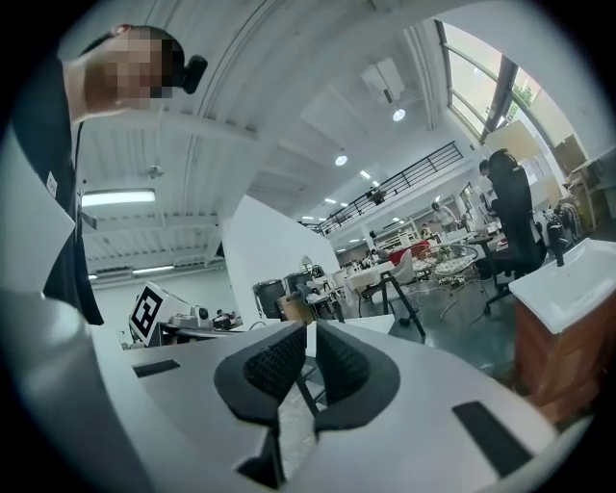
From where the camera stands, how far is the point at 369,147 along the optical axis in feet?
17.859

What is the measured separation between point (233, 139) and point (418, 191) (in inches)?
272.14

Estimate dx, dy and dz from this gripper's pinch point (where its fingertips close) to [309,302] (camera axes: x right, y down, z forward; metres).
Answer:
(-0.006, 0.933, 2.449)

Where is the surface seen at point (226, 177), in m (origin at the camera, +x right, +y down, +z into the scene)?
(-1.241, -1.060, 1.857)

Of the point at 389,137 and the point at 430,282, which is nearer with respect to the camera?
the point at 430,282

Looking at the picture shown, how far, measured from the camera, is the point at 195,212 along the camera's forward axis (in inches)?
88.47

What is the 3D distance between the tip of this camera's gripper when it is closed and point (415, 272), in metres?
2.175

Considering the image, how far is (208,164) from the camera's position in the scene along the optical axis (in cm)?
152.5

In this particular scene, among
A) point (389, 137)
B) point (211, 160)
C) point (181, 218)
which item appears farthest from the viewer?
point (389, 137)

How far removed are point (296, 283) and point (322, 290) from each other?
0.714m

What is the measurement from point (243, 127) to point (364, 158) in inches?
246.49

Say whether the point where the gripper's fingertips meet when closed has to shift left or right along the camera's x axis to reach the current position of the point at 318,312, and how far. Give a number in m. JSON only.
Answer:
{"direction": "right", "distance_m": 0.179}

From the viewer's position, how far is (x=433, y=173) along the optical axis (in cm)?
458.9

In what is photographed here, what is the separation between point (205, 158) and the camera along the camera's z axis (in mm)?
1427

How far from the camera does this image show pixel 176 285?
3660 millimetres

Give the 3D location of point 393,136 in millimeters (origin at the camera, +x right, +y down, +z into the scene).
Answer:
(3656, -4967, 4920)

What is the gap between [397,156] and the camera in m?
5.399

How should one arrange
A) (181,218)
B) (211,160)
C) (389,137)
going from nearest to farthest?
(211,160)
(181,218)
(389,137)

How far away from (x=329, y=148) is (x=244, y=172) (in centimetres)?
527.8

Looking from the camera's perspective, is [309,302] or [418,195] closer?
[309,302]

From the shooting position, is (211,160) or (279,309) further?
(279,309)

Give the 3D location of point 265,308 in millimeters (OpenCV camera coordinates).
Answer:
(-822, 1093, 2480)

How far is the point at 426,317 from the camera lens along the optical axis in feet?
4.247

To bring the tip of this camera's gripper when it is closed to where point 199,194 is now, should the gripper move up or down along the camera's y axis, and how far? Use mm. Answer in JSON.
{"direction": "up", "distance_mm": 928}

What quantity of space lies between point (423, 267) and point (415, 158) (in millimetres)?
6278

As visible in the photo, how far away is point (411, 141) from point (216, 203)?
25.385 ft

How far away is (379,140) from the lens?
508.9 cm
